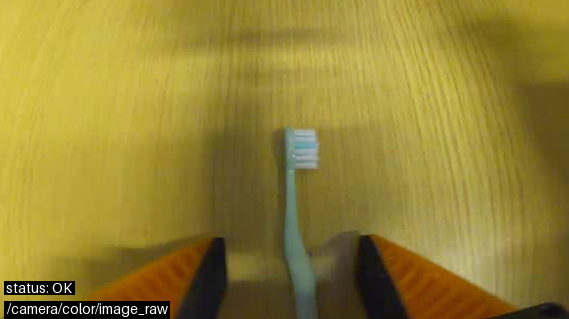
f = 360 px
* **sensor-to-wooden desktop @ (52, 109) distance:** 18.2 centimetres
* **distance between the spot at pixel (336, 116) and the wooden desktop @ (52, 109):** 16.9 centimetres
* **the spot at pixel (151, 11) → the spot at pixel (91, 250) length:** 16.9 centimetres
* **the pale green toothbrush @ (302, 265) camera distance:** 15.2 centimetres
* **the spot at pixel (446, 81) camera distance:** 17.4 centimetres
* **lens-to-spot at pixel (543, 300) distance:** 13.9 centimetres
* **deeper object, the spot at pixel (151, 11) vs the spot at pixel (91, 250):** the spot at pixel (151, 11)
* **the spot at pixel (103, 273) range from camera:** 15.7 centimetres
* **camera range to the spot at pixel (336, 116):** 17.5 centimetres
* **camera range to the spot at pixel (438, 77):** 17.6 centimetres
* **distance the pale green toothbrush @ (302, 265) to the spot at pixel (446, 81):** 13.0 centimetres
